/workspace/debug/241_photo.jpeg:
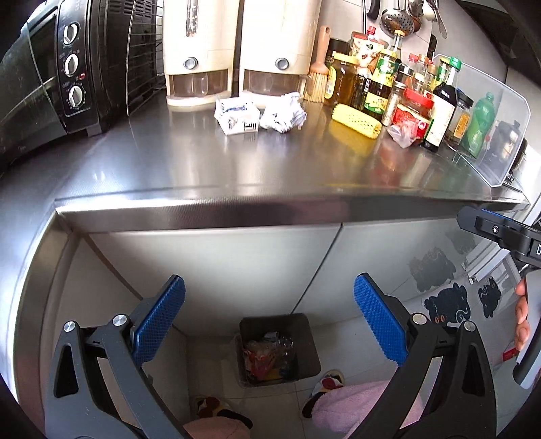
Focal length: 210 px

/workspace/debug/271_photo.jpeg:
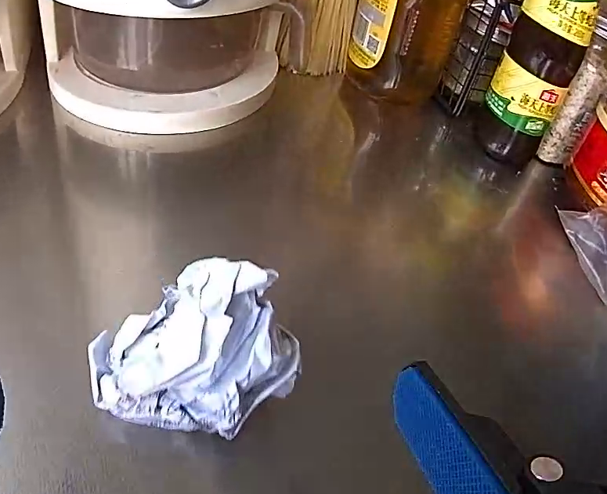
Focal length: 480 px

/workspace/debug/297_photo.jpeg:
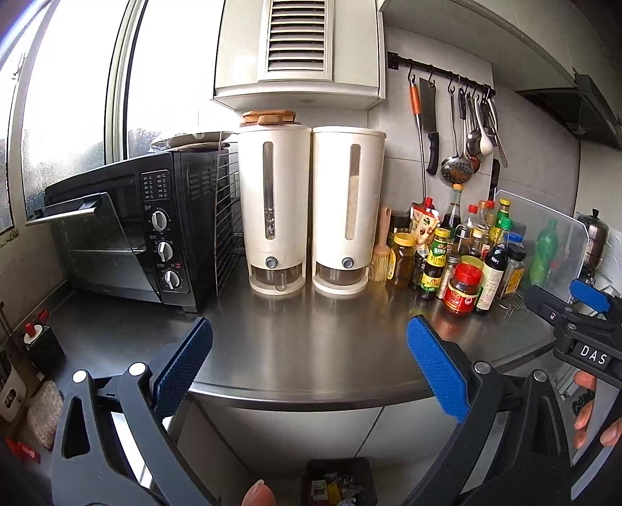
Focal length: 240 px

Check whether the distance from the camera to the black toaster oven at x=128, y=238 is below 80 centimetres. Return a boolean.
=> True
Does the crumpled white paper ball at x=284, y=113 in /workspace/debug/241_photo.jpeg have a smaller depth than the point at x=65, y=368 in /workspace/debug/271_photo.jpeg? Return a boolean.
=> False
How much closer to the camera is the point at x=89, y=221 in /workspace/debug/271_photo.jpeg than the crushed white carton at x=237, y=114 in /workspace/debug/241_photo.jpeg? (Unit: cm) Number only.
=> 4.3
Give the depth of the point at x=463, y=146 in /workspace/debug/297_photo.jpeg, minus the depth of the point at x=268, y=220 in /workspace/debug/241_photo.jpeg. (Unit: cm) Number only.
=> 35.7
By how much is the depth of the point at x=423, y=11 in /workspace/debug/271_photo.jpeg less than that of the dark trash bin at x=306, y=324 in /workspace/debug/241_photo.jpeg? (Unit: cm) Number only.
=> 26.0
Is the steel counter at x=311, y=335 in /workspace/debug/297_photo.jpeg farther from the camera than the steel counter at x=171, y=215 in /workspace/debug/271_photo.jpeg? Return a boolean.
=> True
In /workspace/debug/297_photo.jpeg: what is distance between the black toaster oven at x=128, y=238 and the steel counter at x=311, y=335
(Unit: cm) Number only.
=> 44.7
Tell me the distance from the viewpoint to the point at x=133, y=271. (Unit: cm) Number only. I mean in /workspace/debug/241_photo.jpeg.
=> 29.3
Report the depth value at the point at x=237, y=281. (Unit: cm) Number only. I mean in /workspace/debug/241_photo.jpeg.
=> 35.2
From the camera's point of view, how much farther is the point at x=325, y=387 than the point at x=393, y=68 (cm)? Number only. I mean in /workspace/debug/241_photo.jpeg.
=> 29.1
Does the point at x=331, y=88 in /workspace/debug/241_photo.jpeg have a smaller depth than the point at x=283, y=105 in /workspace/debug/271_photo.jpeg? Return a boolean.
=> False
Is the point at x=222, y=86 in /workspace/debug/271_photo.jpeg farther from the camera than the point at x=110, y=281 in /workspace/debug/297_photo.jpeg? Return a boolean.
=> False
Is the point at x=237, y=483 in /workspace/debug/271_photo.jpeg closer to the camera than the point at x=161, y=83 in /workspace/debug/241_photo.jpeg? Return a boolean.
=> True
